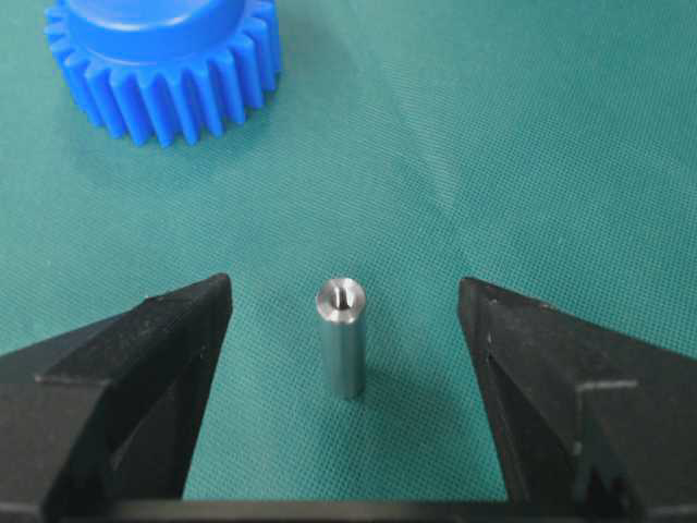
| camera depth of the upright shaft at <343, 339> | 16.9 centimeters |
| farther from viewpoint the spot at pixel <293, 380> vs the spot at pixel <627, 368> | the spot at pixel <293, 380> |
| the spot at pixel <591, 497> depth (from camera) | 10.1 centimeters |
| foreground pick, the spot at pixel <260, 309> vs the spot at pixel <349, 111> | the spot at pixel <260, 309> |
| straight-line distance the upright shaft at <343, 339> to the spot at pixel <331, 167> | 9.0 centimeters |
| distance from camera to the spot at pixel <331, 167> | 24.3 centimeters |
